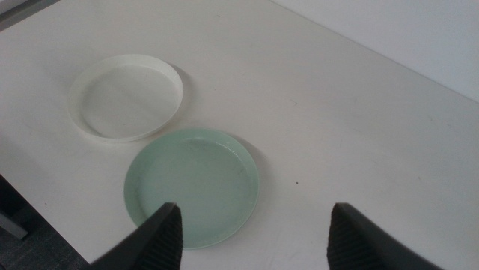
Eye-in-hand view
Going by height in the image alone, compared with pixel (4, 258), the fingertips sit higher.
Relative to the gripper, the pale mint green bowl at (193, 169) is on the left.
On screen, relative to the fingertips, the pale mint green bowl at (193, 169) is higher.
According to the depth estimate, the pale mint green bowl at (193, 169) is 50 centimeters from the camera.
